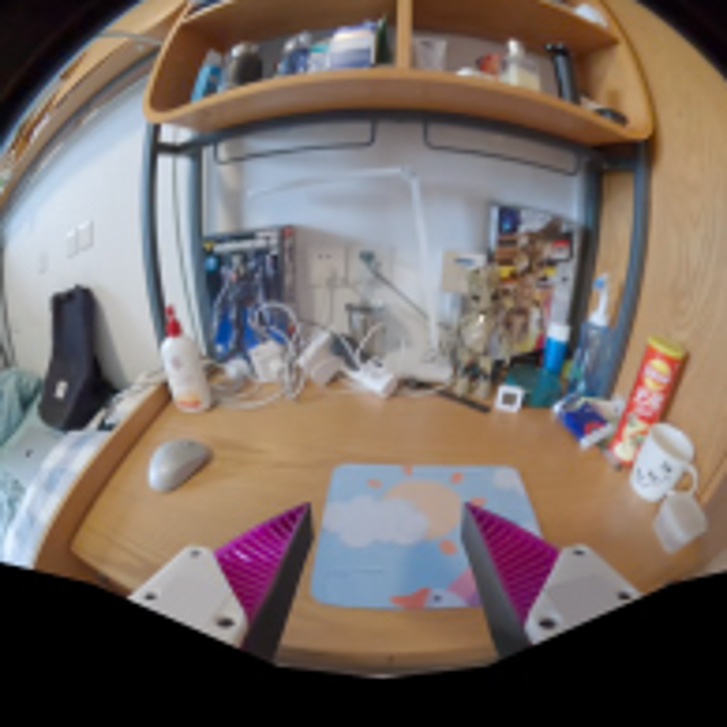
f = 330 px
Relative to the camera, point x=447, y=294 sits at a depth of 70.5 cm.
A straight line from point x=301, y=252 to point x=447, y=294 would be 34.5 cm long.
For point x=504, y=417 versus point x=114, y=350, closer to the camera is point x=504, y=417.
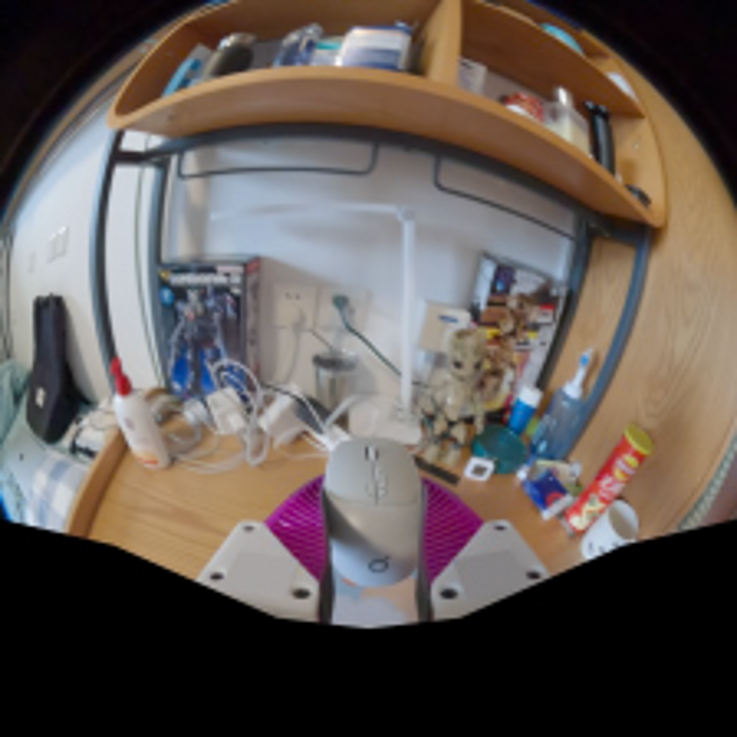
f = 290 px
Relative to the camera, point x=501, y=495 sits at a depth of 53.7 cm.
A straight line from point x=176, y=251 to point x=498, y=281 would be 75.9 cm long.
